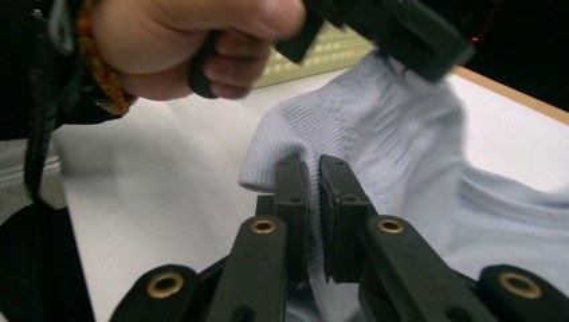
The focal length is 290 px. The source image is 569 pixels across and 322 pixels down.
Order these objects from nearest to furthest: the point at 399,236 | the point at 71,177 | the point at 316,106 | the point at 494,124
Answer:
the point at 399,236 → the point at 316,106 → the point at 71,177 → the point at 494,124

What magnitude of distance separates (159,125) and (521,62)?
76.04 inches

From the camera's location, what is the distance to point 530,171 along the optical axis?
0.281 metres

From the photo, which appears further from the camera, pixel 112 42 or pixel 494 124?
pixel 494 124

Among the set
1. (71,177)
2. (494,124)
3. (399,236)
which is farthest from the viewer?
(494,124)

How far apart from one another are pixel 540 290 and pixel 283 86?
0.323 meters

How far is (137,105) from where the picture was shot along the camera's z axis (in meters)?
0.294

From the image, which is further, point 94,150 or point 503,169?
point 503,169

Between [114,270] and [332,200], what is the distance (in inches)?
6.06

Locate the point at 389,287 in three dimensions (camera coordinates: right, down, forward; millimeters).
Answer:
(21, 25, 56)

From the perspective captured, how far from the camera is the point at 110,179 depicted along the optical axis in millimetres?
221

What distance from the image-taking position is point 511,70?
5.189ft

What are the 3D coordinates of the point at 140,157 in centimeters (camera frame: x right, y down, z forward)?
(-11.9, -0.3, 24.1)

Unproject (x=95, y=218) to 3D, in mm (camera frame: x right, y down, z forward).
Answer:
(-127, 39, 195)

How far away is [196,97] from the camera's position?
31.6 centimetres

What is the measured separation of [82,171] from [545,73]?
1.962 metres

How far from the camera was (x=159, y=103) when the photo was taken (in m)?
0.300

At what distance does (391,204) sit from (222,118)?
0.199 meters

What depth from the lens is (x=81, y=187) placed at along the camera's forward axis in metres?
0.212

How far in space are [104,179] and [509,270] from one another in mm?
243

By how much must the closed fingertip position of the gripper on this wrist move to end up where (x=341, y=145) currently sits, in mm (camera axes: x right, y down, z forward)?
(18, -14, 25)

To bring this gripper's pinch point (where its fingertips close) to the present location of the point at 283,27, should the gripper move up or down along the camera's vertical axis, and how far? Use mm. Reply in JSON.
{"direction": "up", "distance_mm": 62}

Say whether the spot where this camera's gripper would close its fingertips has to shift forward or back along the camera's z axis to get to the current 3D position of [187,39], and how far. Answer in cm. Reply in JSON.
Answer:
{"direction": "forward", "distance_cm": 3.2}

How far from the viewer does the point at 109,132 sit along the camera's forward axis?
0.854ft

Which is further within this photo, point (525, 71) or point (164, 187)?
point (525, 71)

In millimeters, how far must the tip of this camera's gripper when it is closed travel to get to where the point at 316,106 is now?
38

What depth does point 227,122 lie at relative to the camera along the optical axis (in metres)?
0.288
